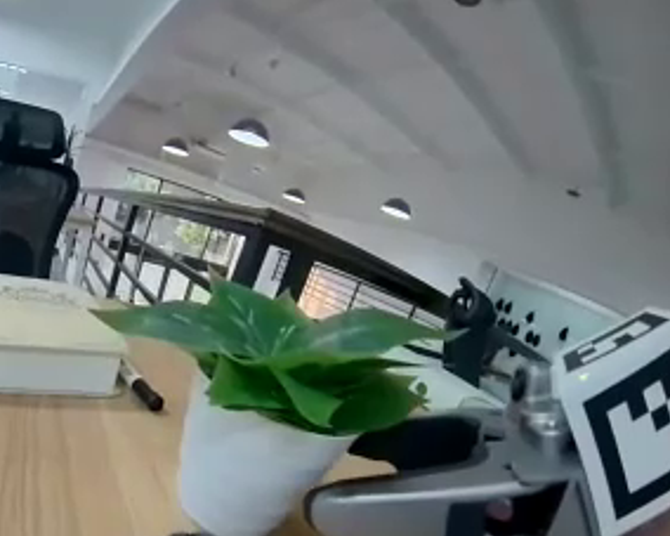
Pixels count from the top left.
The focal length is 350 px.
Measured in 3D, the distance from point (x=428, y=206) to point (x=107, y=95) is 5.35 metres.
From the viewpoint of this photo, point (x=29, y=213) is 0.89 metres away.
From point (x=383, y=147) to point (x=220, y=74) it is 2.88 metres.
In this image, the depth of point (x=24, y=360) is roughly 0.20 metres.
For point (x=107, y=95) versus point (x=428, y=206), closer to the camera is point (x=107, y=95).
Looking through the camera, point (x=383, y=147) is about 6.51 metres away.
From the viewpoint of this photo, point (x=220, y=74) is 5.24 metres away.
